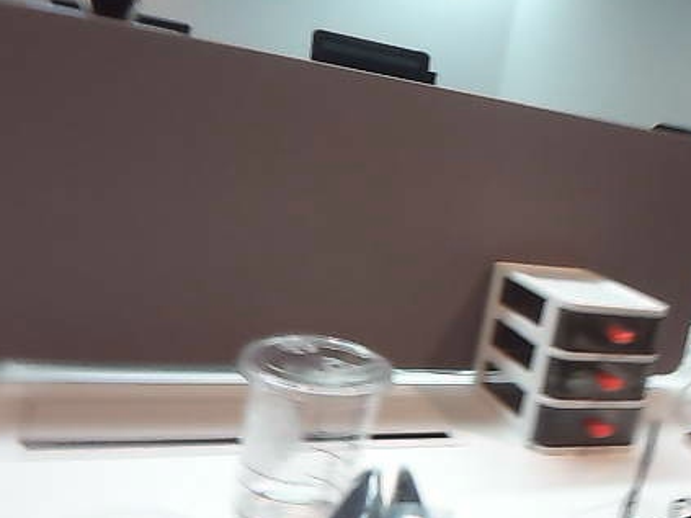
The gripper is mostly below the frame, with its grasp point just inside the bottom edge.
What left-right shift would put the TCP in line with the coffee cup located at [301, 455]?
(1) 3.3 inches to the left
(2) 3.3 inches to the right
Answer: 1
Along the approach direction, how far must the gripper still advance to reach the coffee cup located at [301, 455]?
(1) 31.1 inches
(2) 56.1 inches
(3) 17.2 inches
(4) 9.6 inches
Answer: 4
